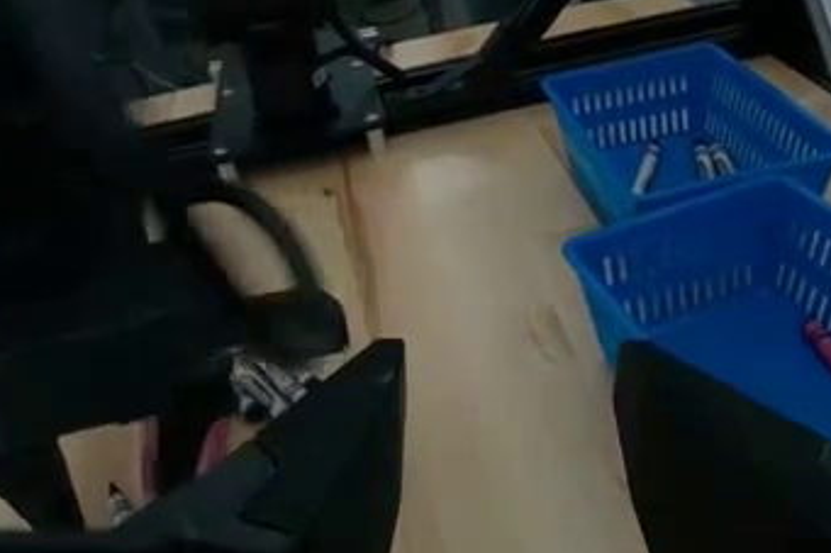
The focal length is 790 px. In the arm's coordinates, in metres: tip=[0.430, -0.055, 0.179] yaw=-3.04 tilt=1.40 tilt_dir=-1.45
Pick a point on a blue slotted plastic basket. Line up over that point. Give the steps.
Blue slotted plastic basket: pixel (710, 276)
Going straight down, the gripper lands: below the picture
Error right in the picture ≈ 0.091 m
Error up in the picture ≈ 0.226 m
Picture right, in the arm's axes = (cos(yaw), sin(yaw)) = (cos(-3.04), sin(-3.04)) = (-0.995, -0.101)
Picture up, in the arm's axes = (-sin(yaw), cos(yaw)) = (0.101, -0.995)
Move = error right × picture right + error up × picture up = 0.091 × (-0.995, -0.101) + 0.226 × (0.101, -0.995) = (-0.068, -0.234) m
Target = tip + move = (0.430, -0.055) + (-0.068, -0.234) = (0.362, -0.289) m
Length of the move = √((-0.068)² + (-0.234)²) = 0.244 m
Already lined up (within 0.02 m)? 0.244 ≥ 0.02, so no
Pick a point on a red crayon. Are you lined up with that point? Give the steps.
Red crayon: pixel (822, 342)
Going straight down, the gripper lands: below the picture
Error right in the picture ≈ 0.128 m
Error up in the picture ≈ 0.186 m
Picture right, in the arm's axes = (cos(yaw), sin(yaw)) = (cos(-3.04), sin(-3.04)) = (-0.995, -0.101)
Picture up, in the arm's axes = (-sin(yaw), cos(yaw)) = (0.101, -0.995)
Move = error right × picture right + error up × picture up = 0.128 × (-0.995, -0.101) + 0.186 × (0.101, -0.995) = (-0.109, -0.198) m
Target = tip + move = (0.430, -0.055) + (-0.109, -0.198) = (0.321, -0.253) m
Length of the move = √((-0.109)² + (-0.198)²) = 0.226 m
Lined up (within 0.02 m)? 0.226 ≥ 0.02, so no
